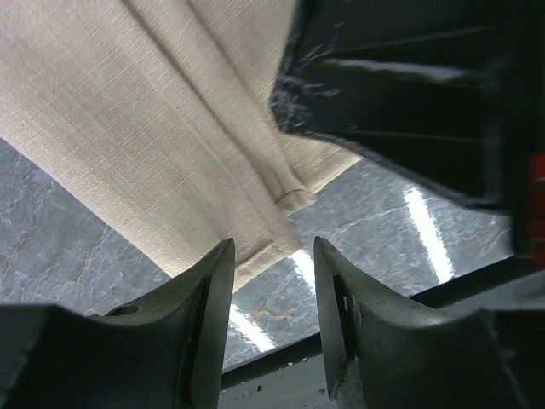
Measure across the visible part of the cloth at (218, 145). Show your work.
True span ≈ 13.1 cm
Edge pixels: (12, 145), (332, 145)
Span in the image = 332 - 12 = 320 px
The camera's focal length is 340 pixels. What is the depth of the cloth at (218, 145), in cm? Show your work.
Depth = focal length · true span / span in the image = 340 · 13.1 / 320 = 13.9 cm
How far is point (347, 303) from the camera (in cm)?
8.6
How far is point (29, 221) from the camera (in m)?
0.167
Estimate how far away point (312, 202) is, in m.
0.163
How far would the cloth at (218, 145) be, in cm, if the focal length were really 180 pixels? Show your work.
Depth = focal length · true span / span in the image = 180 · 13.1 / 320 = 7.4 cm
